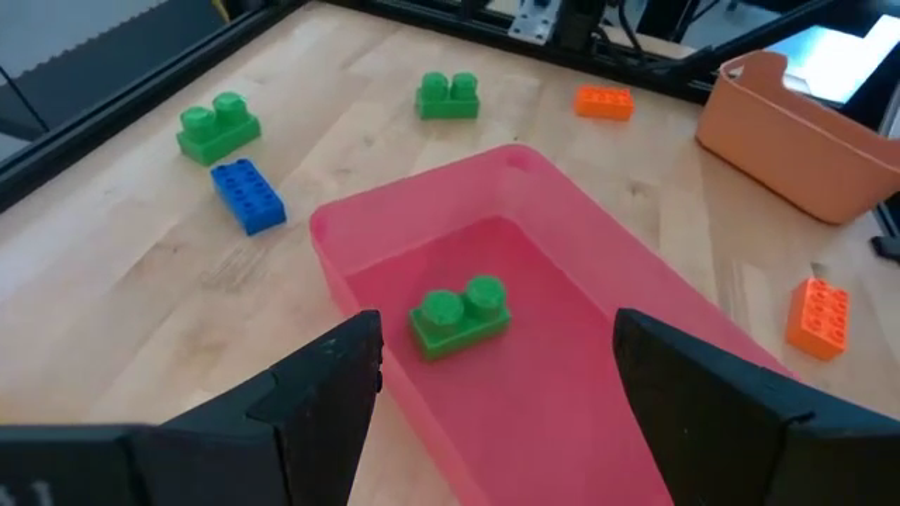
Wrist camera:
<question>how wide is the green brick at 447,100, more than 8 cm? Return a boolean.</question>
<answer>false</answer>
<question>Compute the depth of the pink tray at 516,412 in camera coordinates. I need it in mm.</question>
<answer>around 282 mm</answer>
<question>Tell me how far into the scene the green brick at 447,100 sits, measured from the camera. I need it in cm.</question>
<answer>around 47.2 cm</answer>
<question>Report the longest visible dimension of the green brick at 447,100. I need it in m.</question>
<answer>around 0.063 m</answer>
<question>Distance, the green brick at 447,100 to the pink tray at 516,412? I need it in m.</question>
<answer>around 0.324 m</answer>
